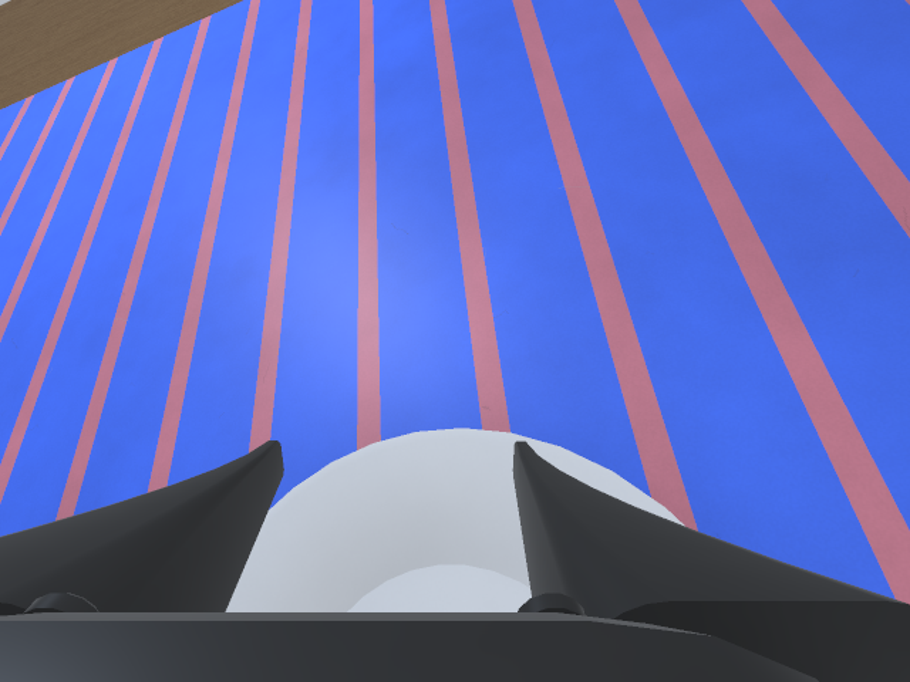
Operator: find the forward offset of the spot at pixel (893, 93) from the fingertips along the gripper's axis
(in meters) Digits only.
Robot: 0.105
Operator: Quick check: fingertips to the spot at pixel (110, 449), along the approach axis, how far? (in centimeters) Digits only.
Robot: 10.1
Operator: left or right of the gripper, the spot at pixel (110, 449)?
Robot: left
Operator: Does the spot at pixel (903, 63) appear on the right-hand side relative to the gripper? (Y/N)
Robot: Y
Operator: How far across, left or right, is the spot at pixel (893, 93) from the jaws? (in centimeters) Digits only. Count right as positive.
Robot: 16.2
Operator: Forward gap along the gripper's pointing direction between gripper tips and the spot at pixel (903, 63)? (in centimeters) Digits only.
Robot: 11.3
